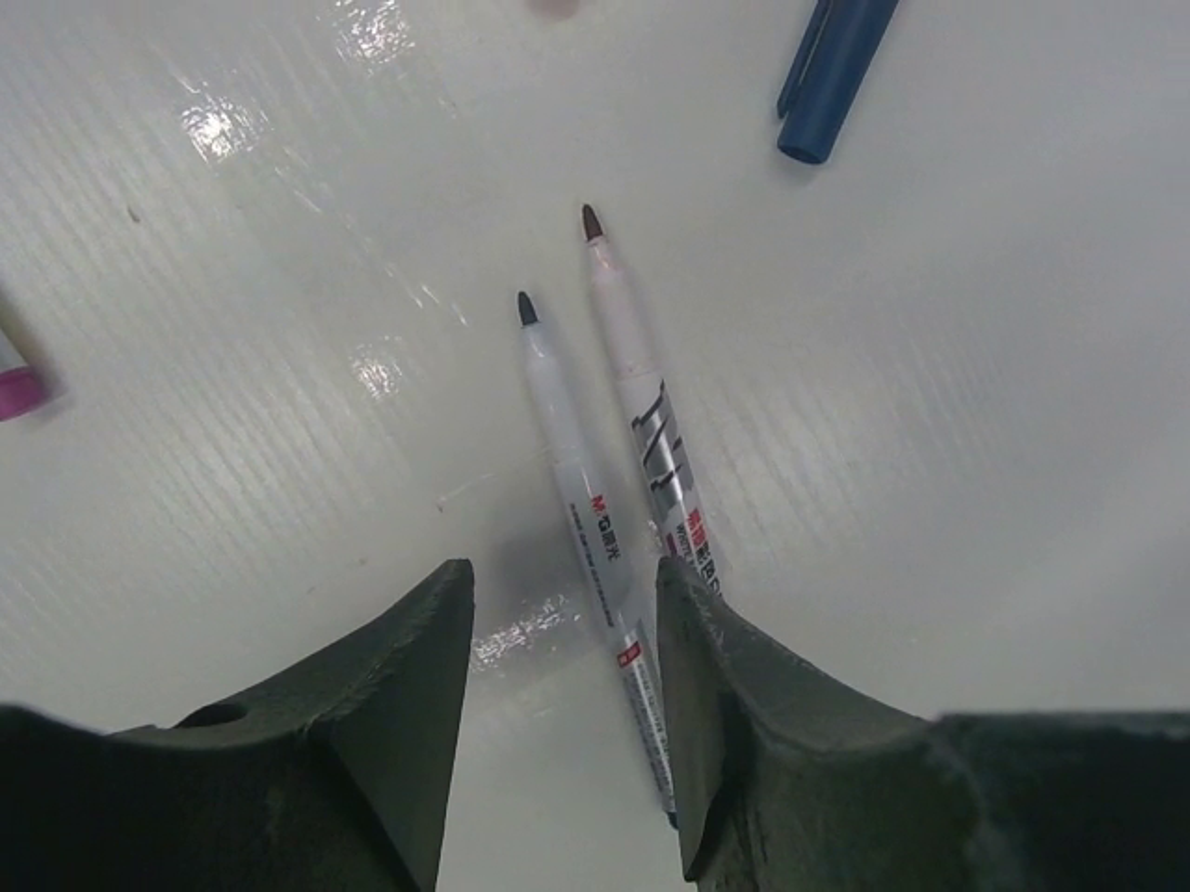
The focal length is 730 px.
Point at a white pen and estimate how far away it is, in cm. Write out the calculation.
Position in the image: (679, 515)
Endpoints: (621, 406), (666, 393)
Span in pixels = √((666 - 621)² + (406 - 393)²) = 47 px
True span ≈ 1.0 cm
Distance from the camera = focal length × true span / span in pixels = 730 × 1.0 / 47 = 15.5 cm
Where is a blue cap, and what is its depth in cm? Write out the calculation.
Position in the image: (845, 32)
Endpoints: (797, 57), (858, 85)
Span in pixels = √((858 - 797)² + (85 - 57)²) = 67 px
True span ≈ 1.4 cm
Distance from the camera = focal length × true span / span in pixels = 730 × 1.4 / 67 = 15.3 cm
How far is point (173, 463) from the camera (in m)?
0.152
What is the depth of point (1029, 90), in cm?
15.3
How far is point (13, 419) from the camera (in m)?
0.146
